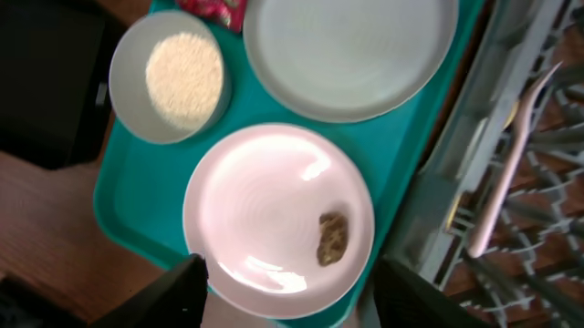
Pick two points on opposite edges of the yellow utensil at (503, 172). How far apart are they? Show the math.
Actual size ≈ 15.5 cm
Opposite edges: (470, 256), (545, 71)
Size in pixels = √((545 − 470)² + (256 − 71)²) = 200 px
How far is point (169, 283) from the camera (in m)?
0.071
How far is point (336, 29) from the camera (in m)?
0.279
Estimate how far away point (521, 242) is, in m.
0.244
